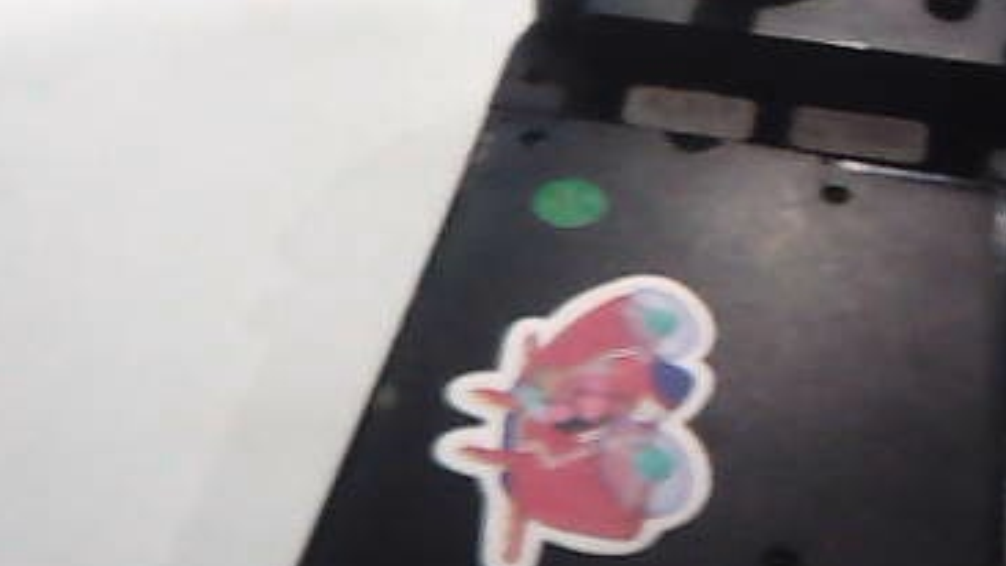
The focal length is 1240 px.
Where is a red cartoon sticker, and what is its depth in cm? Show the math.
Position in the image: (581, 451)
Edges: (475, 480), (712, 377)
Size in the image = sqrt((712 - 475)**2 + (480 - 377)**2) = 258 px
Physical size ~ 3.5 cm
Distance from the camera = focal length * physical size / size in the image = 1240 * 3.5 / 258 = 16.8 cm
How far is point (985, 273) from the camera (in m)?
0.178
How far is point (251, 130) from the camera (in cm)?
23.2
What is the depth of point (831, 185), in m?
0.189
